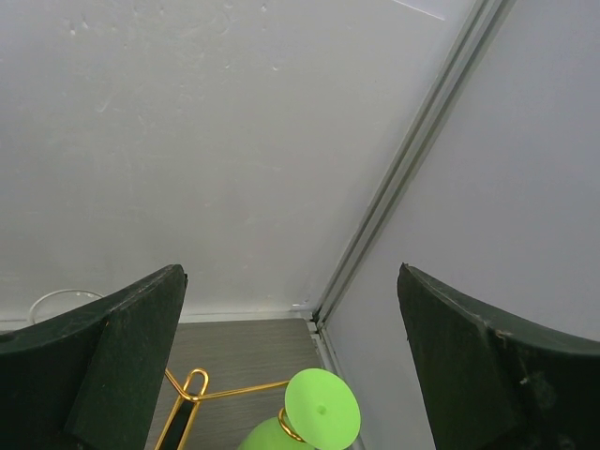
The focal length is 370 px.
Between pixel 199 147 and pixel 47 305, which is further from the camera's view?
pixel 47 305

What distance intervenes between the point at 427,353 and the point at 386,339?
0.538 metres

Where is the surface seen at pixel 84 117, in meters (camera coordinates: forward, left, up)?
(0.426, 0.245, 0.130)

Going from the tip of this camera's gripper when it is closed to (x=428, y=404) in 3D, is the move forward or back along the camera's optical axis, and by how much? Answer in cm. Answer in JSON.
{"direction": "back", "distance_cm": 3.3}

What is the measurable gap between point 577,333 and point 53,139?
23.80 inches

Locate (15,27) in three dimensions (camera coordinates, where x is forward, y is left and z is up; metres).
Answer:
(0.356, 0.272, 0.196)

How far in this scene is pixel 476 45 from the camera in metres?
0.466

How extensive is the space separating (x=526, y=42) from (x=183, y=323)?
661 mm

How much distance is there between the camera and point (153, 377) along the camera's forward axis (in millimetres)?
118

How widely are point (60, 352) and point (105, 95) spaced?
422mm

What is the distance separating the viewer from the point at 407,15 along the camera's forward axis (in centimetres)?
44.3

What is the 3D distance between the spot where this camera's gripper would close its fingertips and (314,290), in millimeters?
629

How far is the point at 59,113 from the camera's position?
41.6 centimetres

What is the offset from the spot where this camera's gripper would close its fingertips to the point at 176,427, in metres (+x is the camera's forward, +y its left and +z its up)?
(0.139, 0.091, -0.139)

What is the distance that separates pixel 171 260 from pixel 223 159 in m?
0.206

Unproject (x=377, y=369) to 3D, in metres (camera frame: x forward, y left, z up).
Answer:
(0.639, -0.144, -0.245)

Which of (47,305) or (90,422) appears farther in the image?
(47,305)

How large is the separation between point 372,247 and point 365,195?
0.103 metres

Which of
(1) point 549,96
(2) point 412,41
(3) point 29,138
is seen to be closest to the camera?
(1) point 549,96

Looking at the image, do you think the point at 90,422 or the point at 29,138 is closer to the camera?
the point at 90,422

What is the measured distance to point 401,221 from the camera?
601 millimetres

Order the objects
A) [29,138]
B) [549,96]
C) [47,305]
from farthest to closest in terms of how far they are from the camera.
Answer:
[47,305], [29,138], [549,96]

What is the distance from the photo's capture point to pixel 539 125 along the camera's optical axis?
15.80 inches

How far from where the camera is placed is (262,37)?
1.373 feet

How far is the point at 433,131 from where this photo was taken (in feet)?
1.759

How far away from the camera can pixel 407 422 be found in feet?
1.845

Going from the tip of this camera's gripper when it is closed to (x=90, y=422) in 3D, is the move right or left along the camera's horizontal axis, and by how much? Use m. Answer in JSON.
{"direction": "left", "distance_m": 0.044}
